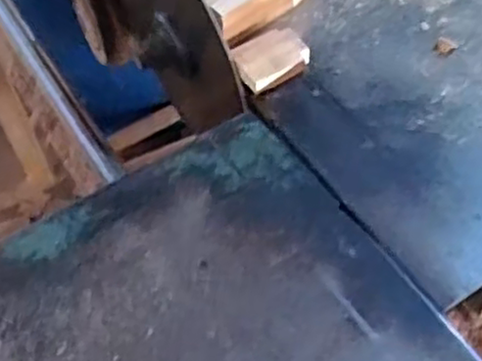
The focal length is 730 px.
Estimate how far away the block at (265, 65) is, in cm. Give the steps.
Edge pixels: (240, 77), (306, 44)
Actual size: about 6.8 cm
Apparent size = sqrt((306 - 240)^2 + (77 - 44)^2) = 74 px
Depth = focal length * actual size / apparent size = 730 * 6.8 / 74 = 67.1 cm
